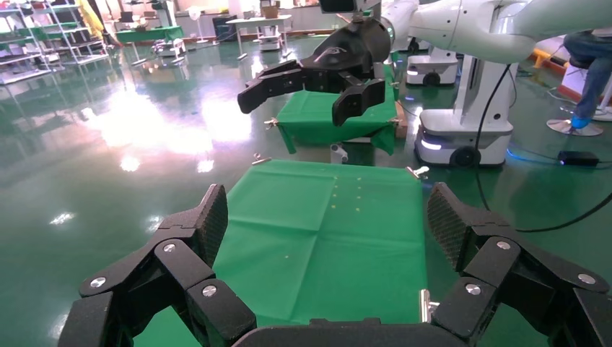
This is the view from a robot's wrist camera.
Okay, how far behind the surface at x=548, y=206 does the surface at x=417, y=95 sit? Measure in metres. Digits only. 1.88
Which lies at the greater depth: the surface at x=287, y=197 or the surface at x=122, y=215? surface at x=122, y=215
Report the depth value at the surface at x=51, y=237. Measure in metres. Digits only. 1.91
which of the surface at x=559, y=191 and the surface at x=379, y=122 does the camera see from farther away surface at x=559, y=191
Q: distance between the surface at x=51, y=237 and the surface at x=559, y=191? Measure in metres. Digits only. 3.21
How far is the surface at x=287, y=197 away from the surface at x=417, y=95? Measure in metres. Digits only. 3.30
